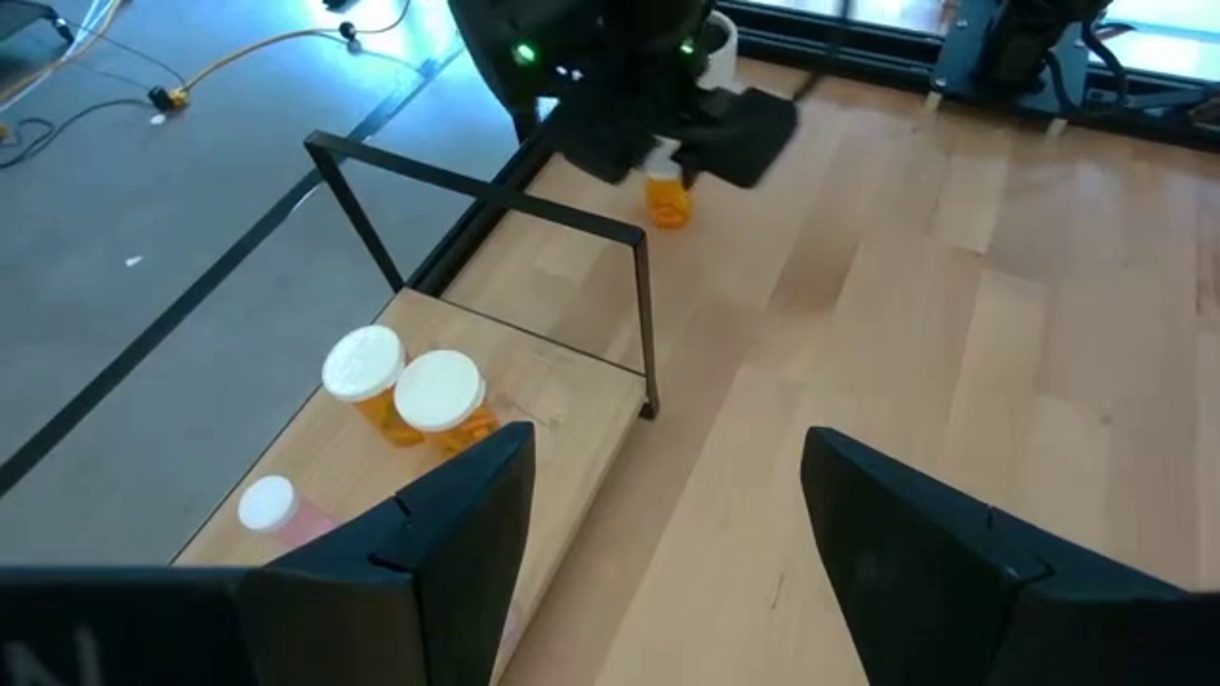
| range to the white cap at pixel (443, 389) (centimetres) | 32.0 |
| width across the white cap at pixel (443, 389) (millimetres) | 46 |
